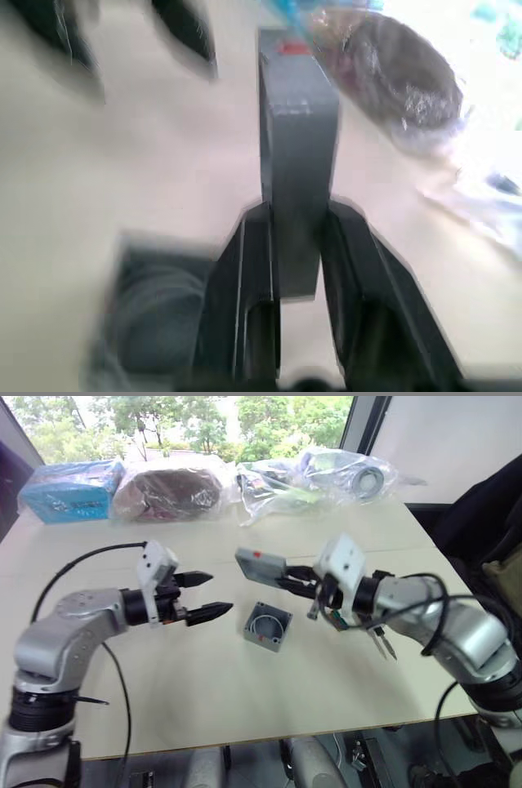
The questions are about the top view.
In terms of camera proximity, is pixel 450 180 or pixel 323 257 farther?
pixel 450 180

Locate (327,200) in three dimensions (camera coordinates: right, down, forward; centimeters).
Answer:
(1.7, 0.2, 8.2)

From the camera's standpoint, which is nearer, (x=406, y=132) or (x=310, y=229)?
(x=310, y=229)

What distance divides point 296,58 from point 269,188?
1.60 inches

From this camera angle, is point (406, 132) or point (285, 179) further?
point (406, 132)

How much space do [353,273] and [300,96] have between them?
40 millimetres

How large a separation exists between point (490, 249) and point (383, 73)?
23.6 cm

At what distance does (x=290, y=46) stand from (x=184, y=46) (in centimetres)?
11.1

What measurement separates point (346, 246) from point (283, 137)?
2.8cm

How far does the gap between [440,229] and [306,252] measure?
0.978 ft

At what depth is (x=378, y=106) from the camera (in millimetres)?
412

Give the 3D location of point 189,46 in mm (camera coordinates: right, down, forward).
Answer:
(-44, -89, 192)

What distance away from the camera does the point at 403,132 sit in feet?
1.340

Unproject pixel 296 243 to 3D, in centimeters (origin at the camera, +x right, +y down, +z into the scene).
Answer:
(1.0, 1.4, 8.9)

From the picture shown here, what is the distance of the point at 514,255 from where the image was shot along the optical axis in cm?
33.2

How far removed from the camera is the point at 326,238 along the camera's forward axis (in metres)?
0.086

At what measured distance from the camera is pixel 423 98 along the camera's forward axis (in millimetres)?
392

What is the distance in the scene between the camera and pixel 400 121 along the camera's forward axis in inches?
16.00

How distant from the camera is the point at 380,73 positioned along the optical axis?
0.400m

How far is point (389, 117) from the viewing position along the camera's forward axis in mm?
409

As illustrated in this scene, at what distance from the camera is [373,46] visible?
0.396m
